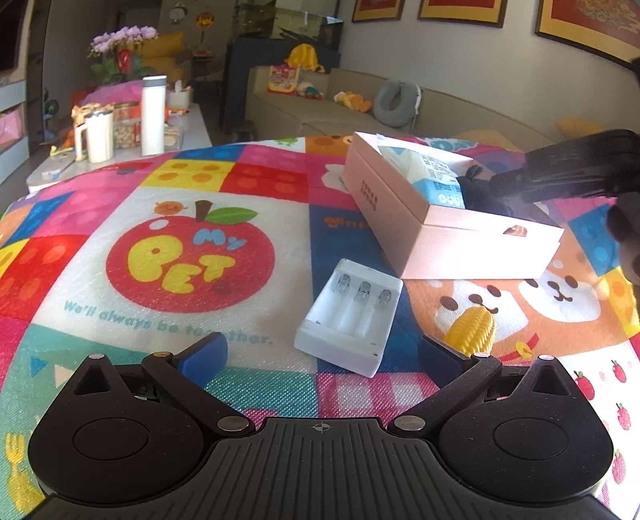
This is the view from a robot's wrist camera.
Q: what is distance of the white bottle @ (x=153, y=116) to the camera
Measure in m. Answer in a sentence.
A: Along the camera's viewing axis, the white bottle @ (x=153, y=116) is 0.605m out.
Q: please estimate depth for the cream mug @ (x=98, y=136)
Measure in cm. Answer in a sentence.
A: The estimated depth of the cream mug @ (x=98, y=136) from the camera is 56.6cm.
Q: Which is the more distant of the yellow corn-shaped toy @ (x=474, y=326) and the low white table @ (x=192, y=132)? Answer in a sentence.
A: Of the yellow corn-shaped toy @ (x=474, y=326) and the low white table @ (x=192, y=132), the one sitting further away is the low white table.
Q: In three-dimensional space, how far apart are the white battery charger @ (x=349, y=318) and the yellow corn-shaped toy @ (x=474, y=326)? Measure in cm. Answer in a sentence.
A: The distance from the white battery charger @ (x=349, y=318) to the yellow corn-shaped toy @ (x=474, y=326) is 7.7cm.
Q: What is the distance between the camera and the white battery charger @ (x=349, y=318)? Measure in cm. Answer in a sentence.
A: Seen from the camera, the white battery charger @ (x=349, y=318) lies at a depth of 16.9cm.
